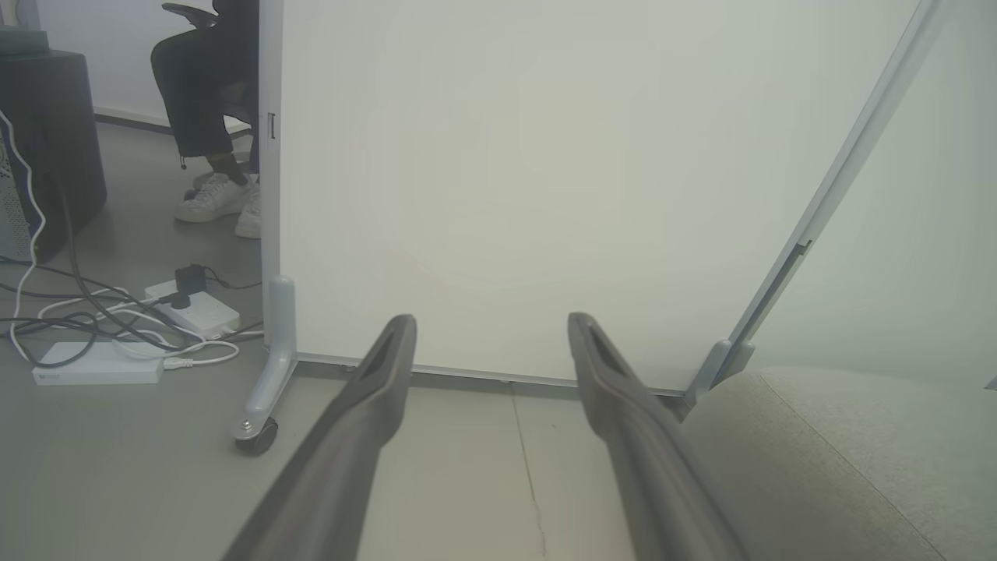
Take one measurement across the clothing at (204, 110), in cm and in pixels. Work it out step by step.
True size ≈ 39.7 cm
Opposite edges: (204, 29), (204, 155)
Size in pixels = 155 − 29 = 126 px
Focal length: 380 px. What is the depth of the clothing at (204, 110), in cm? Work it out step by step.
Depth = focal length × true size ÷ size in pixels = 380 × 39.7 ÷ 126 = 119.7 cm
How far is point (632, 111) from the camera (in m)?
0.61
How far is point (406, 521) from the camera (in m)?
0.59
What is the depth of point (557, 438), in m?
0.83
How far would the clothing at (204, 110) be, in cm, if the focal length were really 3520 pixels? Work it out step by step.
Depth = focal length × true size ÷ size in pixels = 3520 × 39.7 ÷ 126 = 1109.1 cm
